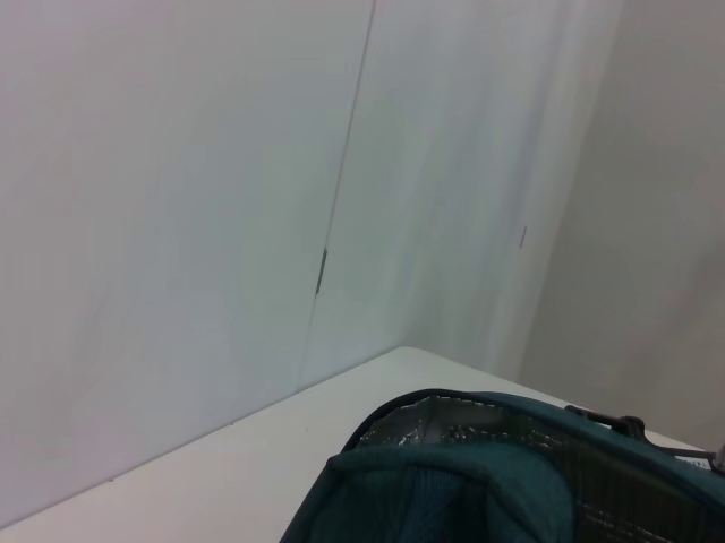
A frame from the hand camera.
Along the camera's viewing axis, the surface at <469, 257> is 102.4 cm out.
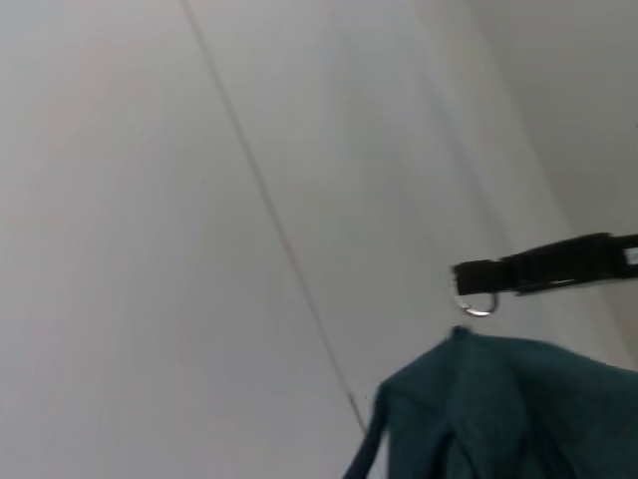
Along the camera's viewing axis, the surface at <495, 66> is 162.6 cm out.
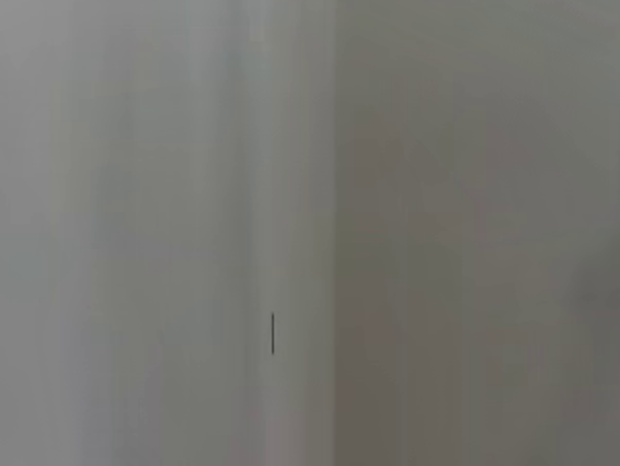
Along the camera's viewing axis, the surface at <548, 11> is 155.1 cm out.
